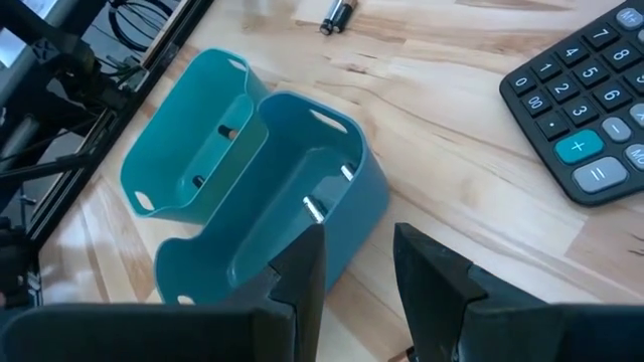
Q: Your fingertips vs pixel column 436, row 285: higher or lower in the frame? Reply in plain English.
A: The fingertips are higher in the frame.
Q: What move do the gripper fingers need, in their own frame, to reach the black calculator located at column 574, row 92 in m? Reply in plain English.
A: To get to the black calculator located at column 574, row 92: 0.154 meters to the right, 0.038 meters up and 0.127 meters forward.
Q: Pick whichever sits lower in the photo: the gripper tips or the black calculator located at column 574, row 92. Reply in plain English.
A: The gripper tips are lower in the photo.
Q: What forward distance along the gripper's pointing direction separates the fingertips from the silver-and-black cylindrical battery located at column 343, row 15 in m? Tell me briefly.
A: About 0.353 meters along the axis.
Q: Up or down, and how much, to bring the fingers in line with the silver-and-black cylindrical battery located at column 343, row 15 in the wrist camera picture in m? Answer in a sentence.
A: You need 0.110 meters up.
